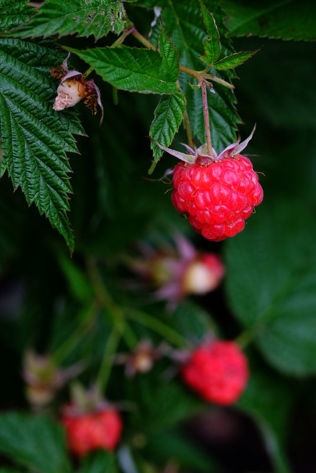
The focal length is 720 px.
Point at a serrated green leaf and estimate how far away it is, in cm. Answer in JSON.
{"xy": [132, 68], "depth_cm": 14.5}
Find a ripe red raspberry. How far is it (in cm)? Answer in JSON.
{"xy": [216, 195], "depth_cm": 15.2}
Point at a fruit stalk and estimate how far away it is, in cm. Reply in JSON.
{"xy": [207, 118], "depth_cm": 14.5}
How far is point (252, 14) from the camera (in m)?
0.177
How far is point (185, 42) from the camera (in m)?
0.169
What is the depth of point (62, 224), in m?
0.153
